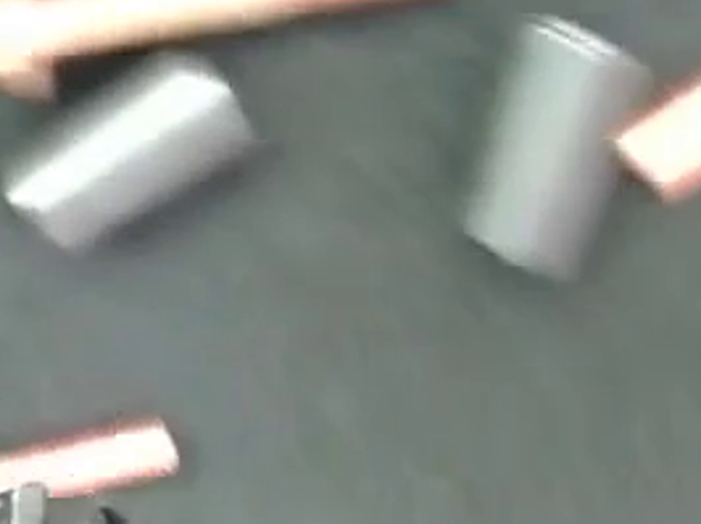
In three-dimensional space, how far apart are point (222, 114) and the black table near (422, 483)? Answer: 84 millimeters
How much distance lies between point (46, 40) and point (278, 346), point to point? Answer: 67 millimeters
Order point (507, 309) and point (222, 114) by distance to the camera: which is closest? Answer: Point (222, 114)
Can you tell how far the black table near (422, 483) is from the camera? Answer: 223 millimeters
